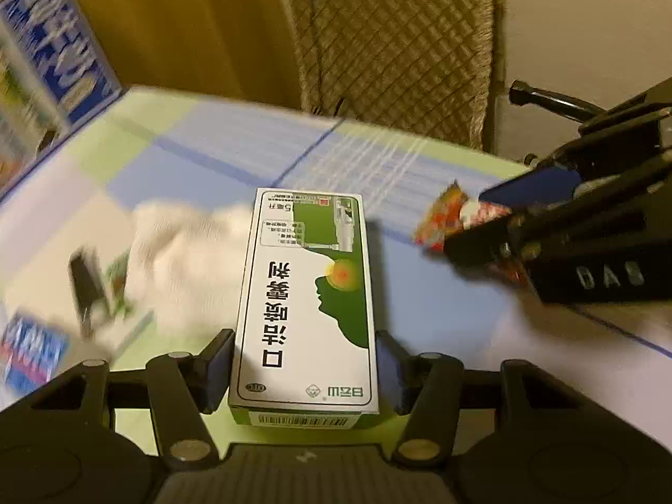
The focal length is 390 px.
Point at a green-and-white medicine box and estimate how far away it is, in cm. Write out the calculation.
Location: (308, 298)
Edges: (240, 306), (373, 311)
Span in pixels = √((373 - 240)² + (311 - 306)²) = 133 px
Real span ≈ 5.1 cm
Depth = focal length × real span / span in pixels = 390 × 5.1 / 133 = 15.0 cm
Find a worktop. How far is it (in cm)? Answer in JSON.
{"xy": [190, 156], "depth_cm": 33.4}
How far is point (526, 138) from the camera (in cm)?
69.6
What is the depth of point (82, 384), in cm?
8.0
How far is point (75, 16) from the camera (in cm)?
38.6
